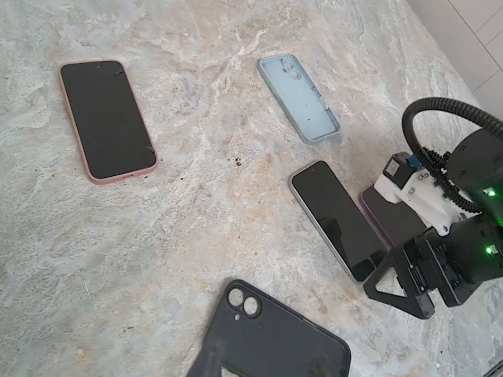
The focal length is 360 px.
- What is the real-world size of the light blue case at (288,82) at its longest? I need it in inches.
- 5.9 inches
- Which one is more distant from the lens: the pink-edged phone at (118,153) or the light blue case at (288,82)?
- the light blue case
